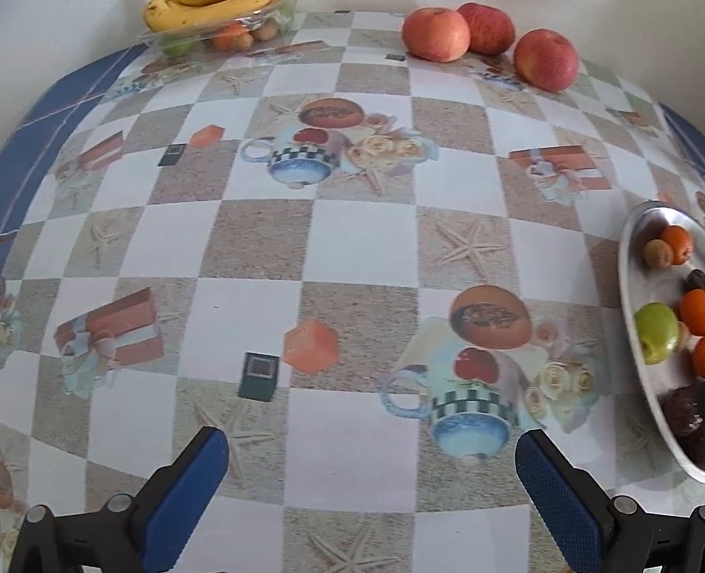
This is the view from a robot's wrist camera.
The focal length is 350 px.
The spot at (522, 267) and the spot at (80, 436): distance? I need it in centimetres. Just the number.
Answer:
30.3
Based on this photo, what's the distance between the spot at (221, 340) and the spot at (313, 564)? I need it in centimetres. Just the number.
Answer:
12.9
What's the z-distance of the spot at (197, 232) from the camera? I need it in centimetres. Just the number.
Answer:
21.2
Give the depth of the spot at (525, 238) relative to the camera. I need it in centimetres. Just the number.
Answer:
21.3
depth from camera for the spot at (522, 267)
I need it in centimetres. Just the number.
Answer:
20.3
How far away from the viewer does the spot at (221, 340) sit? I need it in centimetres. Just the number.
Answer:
18.0
